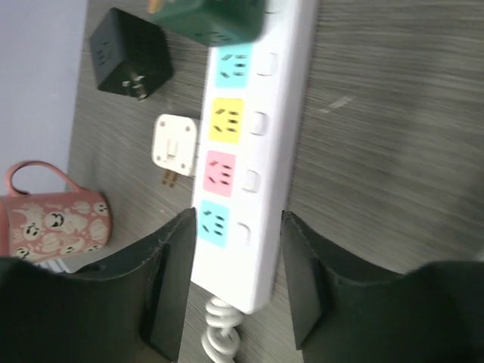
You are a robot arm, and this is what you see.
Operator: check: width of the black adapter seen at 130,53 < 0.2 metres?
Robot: Yep
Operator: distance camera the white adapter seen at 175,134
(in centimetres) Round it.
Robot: 29 centimetres
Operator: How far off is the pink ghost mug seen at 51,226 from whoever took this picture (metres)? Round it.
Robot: 0.35 metres
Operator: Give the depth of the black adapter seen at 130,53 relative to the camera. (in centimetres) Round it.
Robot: 28 centimetres
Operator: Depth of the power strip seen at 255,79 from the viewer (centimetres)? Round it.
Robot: 21 centimetres
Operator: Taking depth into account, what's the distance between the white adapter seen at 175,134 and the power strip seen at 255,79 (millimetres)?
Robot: 113 millimetres
